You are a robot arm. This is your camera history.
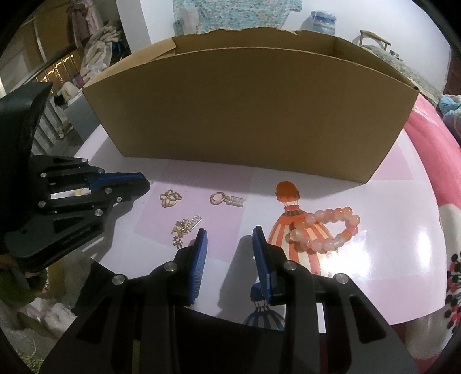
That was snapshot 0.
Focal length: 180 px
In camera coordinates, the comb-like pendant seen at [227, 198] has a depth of 156 mm.
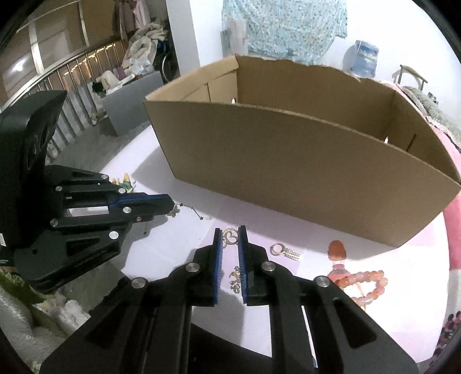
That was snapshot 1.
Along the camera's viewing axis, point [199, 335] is 112 mm out.
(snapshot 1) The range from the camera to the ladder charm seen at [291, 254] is 150 mm.
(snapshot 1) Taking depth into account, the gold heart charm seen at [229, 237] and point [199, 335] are 101 mm apart.
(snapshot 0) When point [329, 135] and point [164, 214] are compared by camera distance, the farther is point [164, 214].
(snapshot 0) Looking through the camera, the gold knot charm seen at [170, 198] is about 163 mm away.
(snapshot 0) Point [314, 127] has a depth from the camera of 112 mm.
